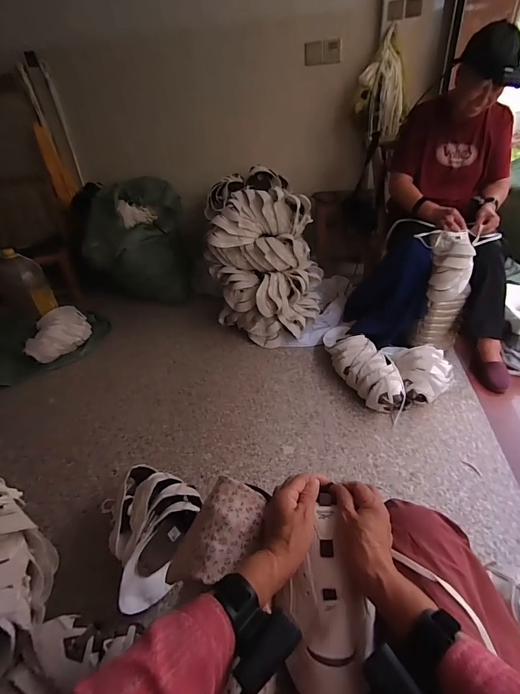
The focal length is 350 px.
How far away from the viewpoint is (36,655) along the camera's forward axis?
1.901 ft

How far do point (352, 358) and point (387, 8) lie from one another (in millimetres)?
1550

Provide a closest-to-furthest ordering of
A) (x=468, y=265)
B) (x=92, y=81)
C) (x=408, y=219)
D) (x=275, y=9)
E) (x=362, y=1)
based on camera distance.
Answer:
(x=468, y=265) → (x=408, y=219) → (x=362, y=1) → (x=275, y=9) → (x=92, y=81)

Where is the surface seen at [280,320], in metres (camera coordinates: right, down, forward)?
(0.086, -0.112, 1.473)

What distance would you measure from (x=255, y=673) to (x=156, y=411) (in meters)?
0.968

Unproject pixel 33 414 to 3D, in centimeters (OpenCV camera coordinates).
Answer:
(-78.6, 23.5, 122.5)

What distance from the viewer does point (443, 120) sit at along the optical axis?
1.242 meters

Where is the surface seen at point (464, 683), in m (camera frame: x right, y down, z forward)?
(0.165, 0.271, 0.284)

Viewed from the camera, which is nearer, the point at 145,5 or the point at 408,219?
the point at 408,219

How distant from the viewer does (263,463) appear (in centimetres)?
105.6

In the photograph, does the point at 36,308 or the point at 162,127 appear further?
the point at 162,127

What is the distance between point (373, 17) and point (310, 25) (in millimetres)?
280

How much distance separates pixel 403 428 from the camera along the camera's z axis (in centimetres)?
109.6

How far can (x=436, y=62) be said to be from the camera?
154.2 cm

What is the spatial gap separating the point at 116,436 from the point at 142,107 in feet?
6.220

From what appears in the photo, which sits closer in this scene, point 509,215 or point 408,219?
point 408,219

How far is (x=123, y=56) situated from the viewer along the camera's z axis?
6.206 ft

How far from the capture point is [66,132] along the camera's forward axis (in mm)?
1930

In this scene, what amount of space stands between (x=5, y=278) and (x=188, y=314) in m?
0.814

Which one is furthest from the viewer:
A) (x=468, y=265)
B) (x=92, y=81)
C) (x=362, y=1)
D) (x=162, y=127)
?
(x=162, y=127)

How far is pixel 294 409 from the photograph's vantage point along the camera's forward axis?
1.218 meters

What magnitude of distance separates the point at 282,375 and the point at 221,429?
0.327m

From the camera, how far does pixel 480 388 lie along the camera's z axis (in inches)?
49.53
